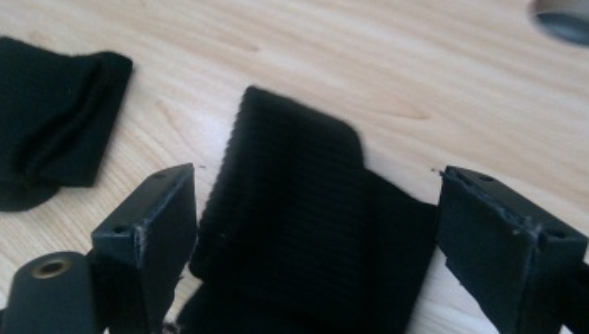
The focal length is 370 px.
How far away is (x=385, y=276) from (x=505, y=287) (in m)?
0.062

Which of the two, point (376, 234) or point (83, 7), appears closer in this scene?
point (376, 234)

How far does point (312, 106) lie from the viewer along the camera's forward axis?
7.16 inches

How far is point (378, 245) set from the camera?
4.94 inches

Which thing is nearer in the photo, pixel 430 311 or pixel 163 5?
pixel 430 311

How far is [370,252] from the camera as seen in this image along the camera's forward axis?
119mm

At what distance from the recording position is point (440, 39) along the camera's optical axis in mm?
199

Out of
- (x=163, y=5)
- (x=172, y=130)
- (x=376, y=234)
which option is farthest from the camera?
(x=163, y=5)

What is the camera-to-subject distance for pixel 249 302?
4.31 inches

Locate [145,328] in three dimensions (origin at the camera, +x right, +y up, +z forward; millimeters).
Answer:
(-28, -30, 66)

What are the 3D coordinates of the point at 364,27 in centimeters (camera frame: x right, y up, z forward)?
(4.0, 7.9, 20.8)

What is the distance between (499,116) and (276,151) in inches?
4.18

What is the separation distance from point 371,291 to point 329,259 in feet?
0.060

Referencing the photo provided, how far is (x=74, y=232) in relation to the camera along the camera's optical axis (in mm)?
156

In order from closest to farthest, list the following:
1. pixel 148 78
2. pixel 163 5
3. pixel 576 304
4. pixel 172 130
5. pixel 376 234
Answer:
pixel 576 304
pixel 376 234
pixel 172 130
pixel 148 78
pixel 163 5

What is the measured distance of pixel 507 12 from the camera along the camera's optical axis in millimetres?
207

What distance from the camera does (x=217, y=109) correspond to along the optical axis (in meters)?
0.185

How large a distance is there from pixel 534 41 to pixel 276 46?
0.444 feet

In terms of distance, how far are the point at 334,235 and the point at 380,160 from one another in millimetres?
60

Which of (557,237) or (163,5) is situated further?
(163,5)

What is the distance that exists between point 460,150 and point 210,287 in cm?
12.0

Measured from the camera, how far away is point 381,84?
0.186 meters

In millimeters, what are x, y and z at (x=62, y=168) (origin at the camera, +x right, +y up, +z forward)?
(-103, -1, 156)
